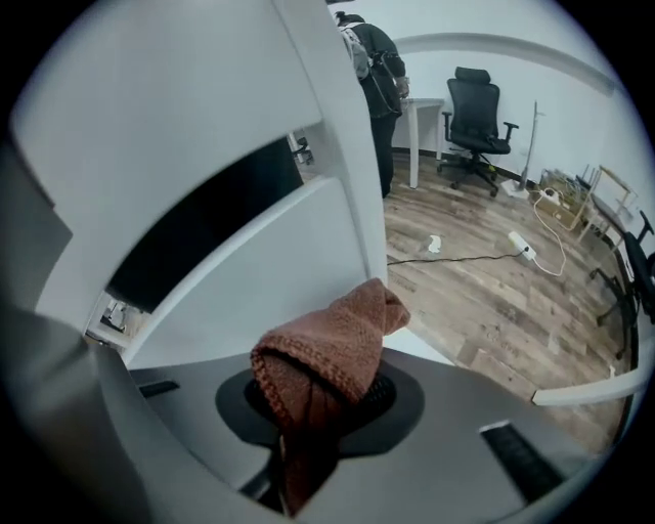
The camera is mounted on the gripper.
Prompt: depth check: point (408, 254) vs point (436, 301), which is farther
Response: Point (408, 254).

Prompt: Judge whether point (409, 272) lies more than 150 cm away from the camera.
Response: No.

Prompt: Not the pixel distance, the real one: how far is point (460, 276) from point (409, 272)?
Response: 28.7 cm.

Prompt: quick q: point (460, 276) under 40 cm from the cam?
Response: No.

